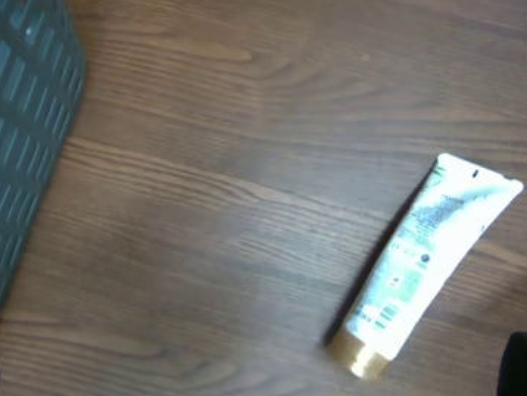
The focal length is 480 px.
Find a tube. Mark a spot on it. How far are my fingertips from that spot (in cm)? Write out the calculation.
Where the fingertips would meet: at (237, 359), depth ≈ 9.5 cm
Tube: at (464, 196), depth ≈ 41.0 cm
Forward = object depth − fingertip depth = 41.0 − 9.5 = 31.5 cm
Right of the fingertips ≈ 19.2 cm
Down from the fingertips ≈ -2.8 cm
Total distance = √(forward² + right² + down²) = √(31.5² + 19.2² + (-2.8)²) = 37.0 cm
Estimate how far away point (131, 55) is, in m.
0.459
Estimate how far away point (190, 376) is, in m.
0.420
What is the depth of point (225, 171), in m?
0.445
